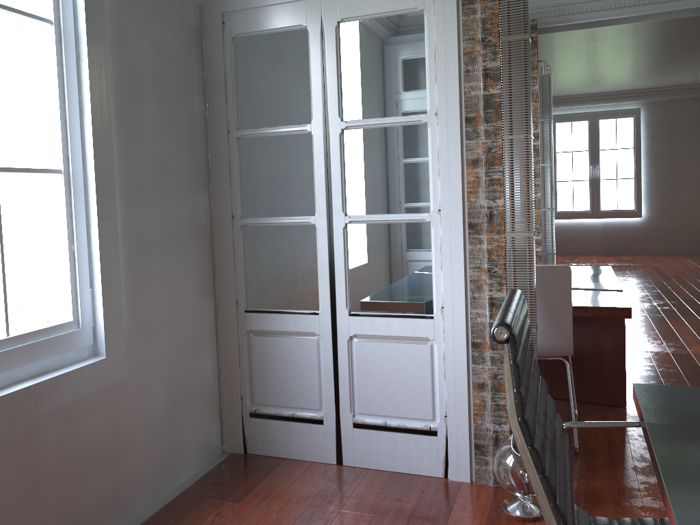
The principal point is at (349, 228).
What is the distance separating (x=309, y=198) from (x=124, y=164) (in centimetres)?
84

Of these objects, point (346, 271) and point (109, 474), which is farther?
point (346, 271)

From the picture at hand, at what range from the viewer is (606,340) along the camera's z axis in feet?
11.5

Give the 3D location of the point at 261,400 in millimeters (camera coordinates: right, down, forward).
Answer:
(-440, 853, 3009)

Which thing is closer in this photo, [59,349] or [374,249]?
[59,349]

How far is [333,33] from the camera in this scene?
9.01 feet

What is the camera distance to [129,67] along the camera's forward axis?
2.49 meters

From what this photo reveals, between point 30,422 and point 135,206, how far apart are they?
902 mm

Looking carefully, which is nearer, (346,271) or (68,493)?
(68,493)

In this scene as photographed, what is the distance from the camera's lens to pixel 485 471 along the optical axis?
8.56 ft

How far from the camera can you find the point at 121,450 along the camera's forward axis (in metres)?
2.41

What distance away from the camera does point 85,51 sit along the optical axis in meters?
2.30

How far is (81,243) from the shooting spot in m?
2.32

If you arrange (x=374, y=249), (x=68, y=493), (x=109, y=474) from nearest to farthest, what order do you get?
(x=68, y=493) → (x=109, y=474) → (x=374, y=249)

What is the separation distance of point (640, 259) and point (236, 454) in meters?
9.28

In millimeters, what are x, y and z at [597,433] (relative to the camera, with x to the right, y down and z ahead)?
(1278, 1058, 3122)

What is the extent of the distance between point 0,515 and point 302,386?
1351mm

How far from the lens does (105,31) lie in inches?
92.8

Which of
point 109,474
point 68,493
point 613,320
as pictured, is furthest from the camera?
point 613,320

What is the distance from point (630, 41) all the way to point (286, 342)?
633cm

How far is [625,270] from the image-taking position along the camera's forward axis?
915 cm

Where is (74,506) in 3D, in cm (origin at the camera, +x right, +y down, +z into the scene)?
(-99, 100, 218)

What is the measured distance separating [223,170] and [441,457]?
1688 millimetres
